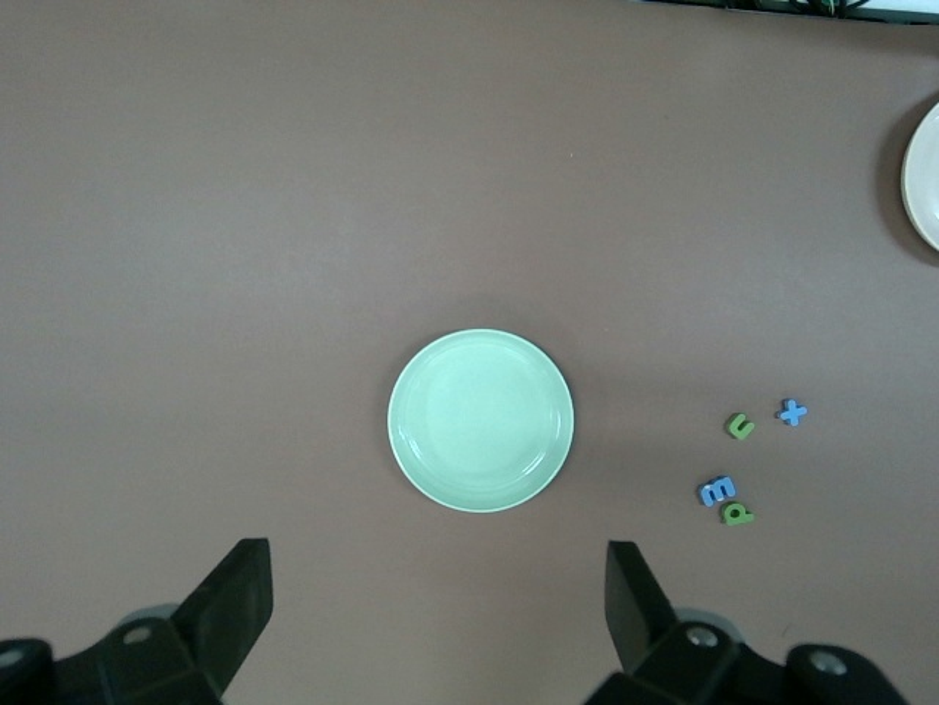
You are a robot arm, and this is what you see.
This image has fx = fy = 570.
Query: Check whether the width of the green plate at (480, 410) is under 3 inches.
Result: No
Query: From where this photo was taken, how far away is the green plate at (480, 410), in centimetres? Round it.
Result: The green plate at (480, 410) sits about 63 centimetres away.
